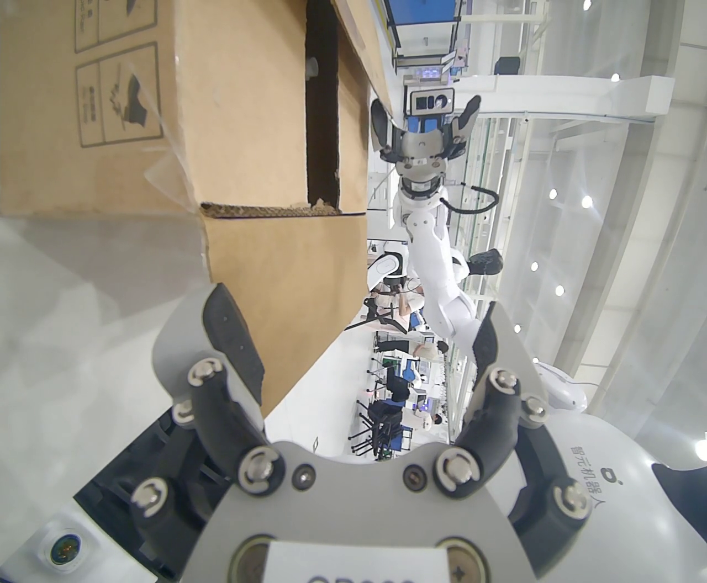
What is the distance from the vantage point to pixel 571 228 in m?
5.62

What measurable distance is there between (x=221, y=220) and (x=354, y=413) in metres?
4.92

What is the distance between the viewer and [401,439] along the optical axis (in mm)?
4732

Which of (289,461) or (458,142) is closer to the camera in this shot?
(289,461)

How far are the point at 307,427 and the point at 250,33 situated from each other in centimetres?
300.4

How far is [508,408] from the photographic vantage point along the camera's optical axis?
7.0 centimetres

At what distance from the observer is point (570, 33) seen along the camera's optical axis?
442.1 cm

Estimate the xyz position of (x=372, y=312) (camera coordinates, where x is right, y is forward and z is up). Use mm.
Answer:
(137, 2926, -229)

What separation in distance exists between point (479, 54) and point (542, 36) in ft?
3.94

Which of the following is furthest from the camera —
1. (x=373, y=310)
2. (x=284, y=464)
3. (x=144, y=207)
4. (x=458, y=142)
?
(x=373, y=310)

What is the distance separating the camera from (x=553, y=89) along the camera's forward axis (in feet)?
15.00

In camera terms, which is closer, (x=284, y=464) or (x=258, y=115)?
(x=284, y=464)

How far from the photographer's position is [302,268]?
18.4 centimetres

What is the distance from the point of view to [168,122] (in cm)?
9.5

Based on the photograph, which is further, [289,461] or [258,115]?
[258,115]

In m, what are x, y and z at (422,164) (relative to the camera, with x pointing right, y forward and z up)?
(0.084, 0.358, 0.174)

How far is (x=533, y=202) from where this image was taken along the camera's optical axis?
6.14 meters

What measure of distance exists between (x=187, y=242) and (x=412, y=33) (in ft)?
19.27

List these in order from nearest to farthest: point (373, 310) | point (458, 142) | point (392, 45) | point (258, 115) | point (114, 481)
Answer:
point (258, 115) → point (458, 142) → point (114, 481) → point (373, 310) → point (392, 45)

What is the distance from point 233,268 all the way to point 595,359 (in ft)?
24.72

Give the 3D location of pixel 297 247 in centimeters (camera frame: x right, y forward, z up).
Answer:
(-4.1, 17.5, 3.0)

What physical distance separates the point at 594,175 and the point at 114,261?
24.274 feet

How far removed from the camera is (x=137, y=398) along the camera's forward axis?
0.778 feet
